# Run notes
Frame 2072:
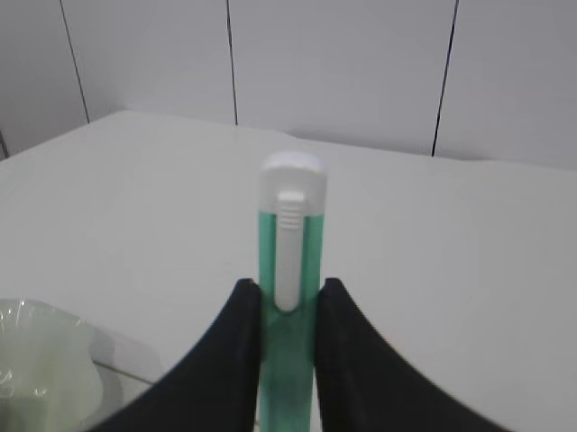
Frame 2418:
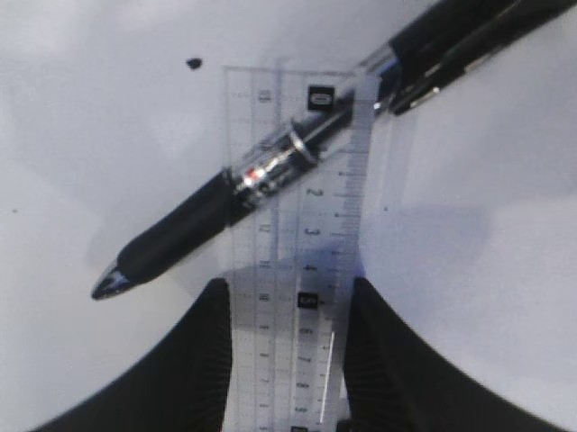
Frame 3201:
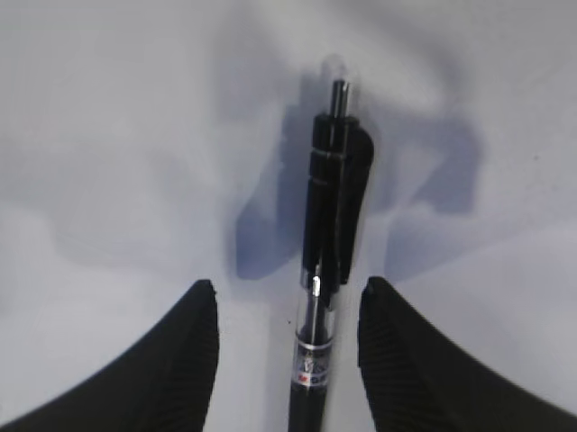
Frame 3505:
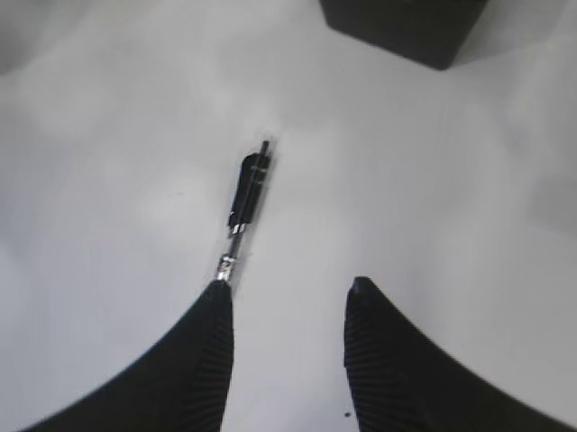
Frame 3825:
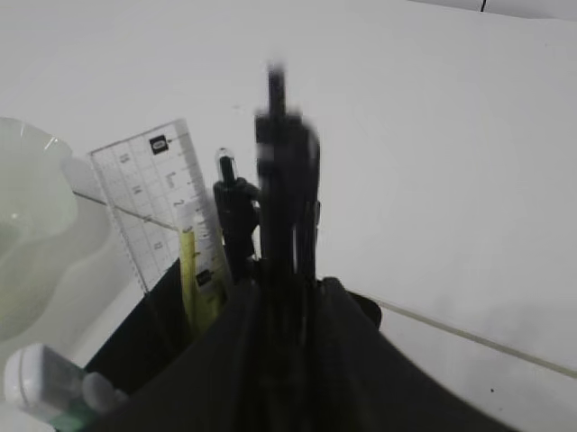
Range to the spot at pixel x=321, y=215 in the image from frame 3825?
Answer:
325 mm
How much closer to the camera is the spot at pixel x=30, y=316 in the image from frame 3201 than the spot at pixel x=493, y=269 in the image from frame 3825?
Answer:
143 mm
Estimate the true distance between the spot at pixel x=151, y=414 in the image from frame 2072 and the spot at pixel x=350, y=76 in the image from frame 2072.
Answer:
792 mm
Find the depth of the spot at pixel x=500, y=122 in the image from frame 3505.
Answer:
241 mm
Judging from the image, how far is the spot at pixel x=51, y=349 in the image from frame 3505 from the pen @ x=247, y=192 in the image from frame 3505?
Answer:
183 mm
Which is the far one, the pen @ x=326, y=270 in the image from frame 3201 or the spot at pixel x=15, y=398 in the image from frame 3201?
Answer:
the spot at pixel x=15, y=398 in the image from frame 3201
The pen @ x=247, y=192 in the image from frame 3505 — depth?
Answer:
262 mm
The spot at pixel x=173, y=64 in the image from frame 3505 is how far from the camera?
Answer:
280 mm
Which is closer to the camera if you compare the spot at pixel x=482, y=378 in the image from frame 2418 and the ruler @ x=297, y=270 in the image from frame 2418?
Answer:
the ruler @ x=297, y=270 in the image from frame 2418
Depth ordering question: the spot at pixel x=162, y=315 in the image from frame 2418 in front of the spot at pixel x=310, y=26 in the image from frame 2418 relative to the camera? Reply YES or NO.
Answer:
NO
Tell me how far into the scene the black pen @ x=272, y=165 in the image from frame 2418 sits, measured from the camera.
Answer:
90 mm
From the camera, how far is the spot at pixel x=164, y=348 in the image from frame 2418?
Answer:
83 mm
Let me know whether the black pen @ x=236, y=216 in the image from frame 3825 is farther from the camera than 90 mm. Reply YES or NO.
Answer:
YES
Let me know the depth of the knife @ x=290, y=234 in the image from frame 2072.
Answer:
103 mm
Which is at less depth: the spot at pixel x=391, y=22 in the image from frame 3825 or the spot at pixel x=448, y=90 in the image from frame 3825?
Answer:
the spot at pixel x=448, y=90 in the image from frame 3825
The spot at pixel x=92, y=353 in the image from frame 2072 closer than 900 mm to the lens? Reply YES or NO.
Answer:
YES
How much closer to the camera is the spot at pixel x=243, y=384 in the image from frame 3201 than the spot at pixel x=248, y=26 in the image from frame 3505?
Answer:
118 mm
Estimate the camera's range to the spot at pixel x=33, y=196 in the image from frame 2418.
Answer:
113 mm
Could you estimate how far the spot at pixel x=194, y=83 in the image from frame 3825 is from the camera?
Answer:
474 mm
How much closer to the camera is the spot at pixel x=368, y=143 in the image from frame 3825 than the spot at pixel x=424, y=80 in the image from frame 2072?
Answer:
364 mm
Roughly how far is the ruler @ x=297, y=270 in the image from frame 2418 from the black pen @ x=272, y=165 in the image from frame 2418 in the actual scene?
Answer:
27 mm
